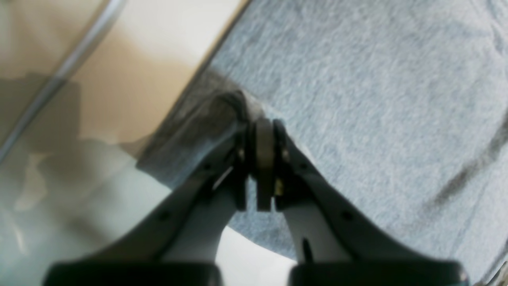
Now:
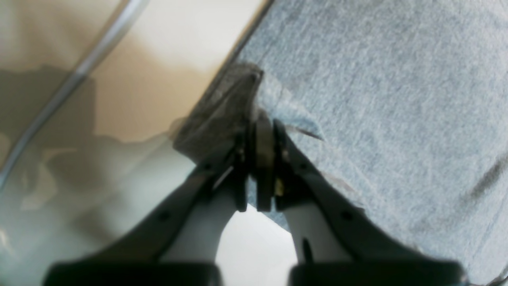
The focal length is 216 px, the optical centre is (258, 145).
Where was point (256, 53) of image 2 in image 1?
[218, 74]
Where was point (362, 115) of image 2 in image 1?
[325, 129]
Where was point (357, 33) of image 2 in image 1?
[317, 54]
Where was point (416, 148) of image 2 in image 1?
[378, 159]
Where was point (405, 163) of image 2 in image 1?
[368, 174]
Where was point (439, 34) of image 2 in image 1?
[395, 53]
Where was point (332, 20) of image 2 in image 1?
[292, 41]
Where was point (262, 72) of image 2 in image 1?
[225, 92]
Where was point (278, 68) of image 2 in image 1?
[241, 88]
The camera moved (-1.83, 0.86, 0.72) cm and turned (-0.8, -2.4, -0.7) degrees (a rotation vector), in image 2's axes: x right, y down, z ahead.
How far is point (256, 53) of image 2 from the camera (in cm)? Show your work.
Same point in image 1: (218, 74)
Lens distortion: small
With the camera's turn undone = (218, 74) rotated by (0.8, 2.4, 0.7) degrees = (228, 71)
Parallax in x = 228 - 256 = -28 px
Pixels from centre = 228 - 258 = -30 px
Depth = (focal length * move right - pixels from centre * move ahead) / parallax = (216 * (-1.83) - (-30) * 0.72) / (-28) = (-395.28 - (-21.6)) / (-28) = -373.68 / (-28) = 13.3 cm
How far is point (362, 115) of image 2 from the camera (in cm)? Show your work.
Same point in image 1: (325, 129)
Lens distortion: small
With the camera's turn undone = (325, 129) rotated by (0.8, 2.4, 0.7) degrees = (335, 127)
Parallax in x = 335 - 362 = -27 px
Pixels from centre = 335 - 258 = 77 px
Depth = (focal length * move right - pixels from centre * move ahead) / parallax = (216 * (-1.83) - 77 * 0.72) / (-27) = (-395.28 - 55.44) / (-27) = -450.72 / (-27) = 16.7 cm
